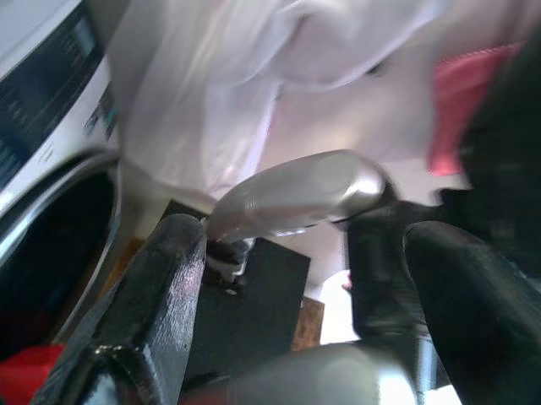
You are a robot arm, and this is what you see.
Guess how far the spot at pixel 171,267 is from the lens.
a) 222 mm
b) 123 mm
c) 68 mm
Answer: c
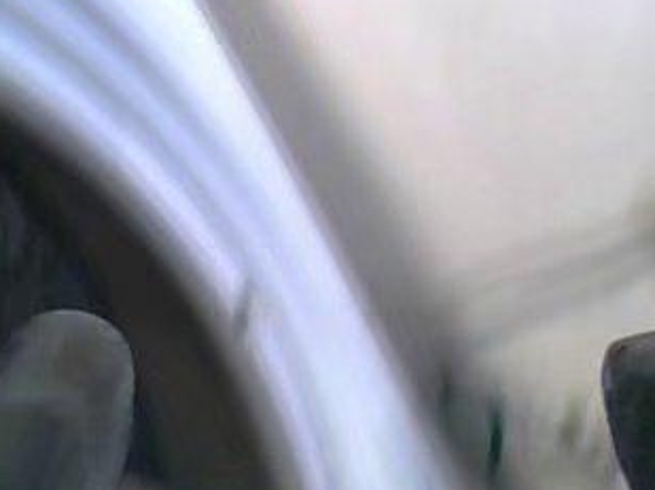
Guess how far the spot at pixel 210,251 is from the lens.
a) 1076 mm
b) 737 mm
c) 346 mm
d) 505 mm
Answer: c
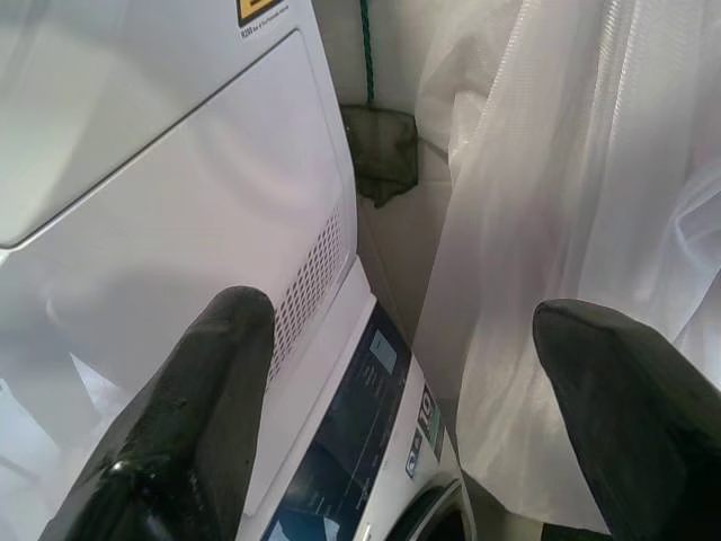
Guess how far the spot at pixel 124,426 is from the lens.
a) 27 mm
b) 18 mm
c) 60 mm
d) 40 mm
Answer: c
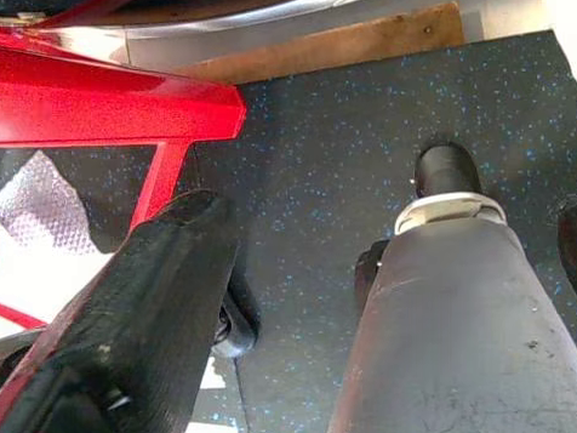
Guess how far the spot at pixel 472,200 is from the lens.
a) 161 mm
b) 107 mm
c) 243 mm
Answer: c
